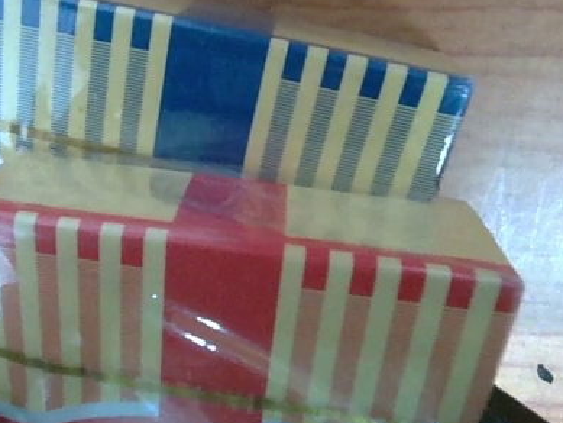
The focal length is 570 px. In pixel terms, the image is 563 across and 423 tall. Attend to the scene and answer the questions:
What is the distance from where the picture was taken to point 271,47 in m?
0.072

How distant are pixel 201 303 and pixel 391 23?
0.054 meters

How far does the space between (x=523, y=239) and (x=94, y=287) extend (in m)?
0.076

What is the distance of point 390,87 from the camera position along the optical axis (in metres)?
0.074

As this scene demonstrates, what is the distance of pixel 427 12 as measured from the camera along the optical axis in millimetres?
88

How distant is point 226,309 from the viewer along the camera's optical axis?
63 mm

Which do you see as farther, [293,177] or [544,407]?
[544,407]

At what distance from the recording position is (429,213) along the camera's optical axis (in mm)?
76

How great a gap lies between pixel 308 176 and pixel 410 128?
0.048 ft

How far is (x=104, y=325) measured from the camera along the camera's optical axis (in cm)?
6.3

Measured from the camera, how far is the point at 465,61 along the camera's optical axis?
3.60 inches

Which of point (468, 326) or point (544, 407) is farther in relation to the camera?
point (544, 407)

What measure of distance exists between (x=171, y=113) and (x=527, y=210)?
64 mm

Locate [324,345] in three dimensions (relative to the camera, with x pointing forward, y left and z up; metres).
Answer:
(0.065, -0.005, -0.015)

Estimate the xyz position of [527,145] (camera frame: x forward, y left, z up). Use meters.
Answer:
(0.097, -0.040, 0.011)

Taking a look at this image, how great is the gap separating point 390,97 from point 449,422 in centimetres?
4.0

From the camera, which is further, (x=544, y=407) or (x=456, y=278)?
(x=544, y=407)

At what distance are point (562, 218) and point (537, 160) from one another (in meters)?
0.012

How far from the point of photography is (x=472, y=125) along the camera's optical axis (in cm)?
9.6

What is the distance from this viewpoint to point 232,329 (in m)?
0.064

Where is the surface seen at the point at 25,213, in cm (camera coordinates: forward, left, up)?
(5.9, 2.8, 0.0)
